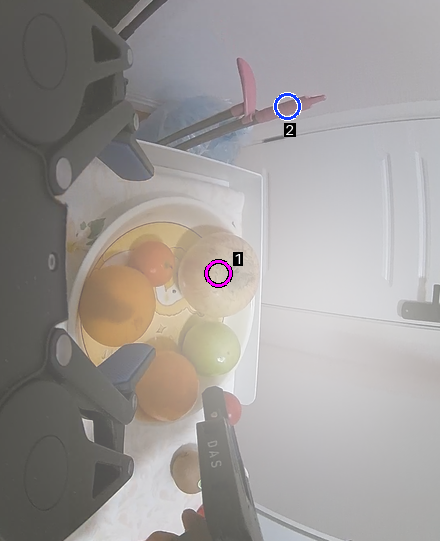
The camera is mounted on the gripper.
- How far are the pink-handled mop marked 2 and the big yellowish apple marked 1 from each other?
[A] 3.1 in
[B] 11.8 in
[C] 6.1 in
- B
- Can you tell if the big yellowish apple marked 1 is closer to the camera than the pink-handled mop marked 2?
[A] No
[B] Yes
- B
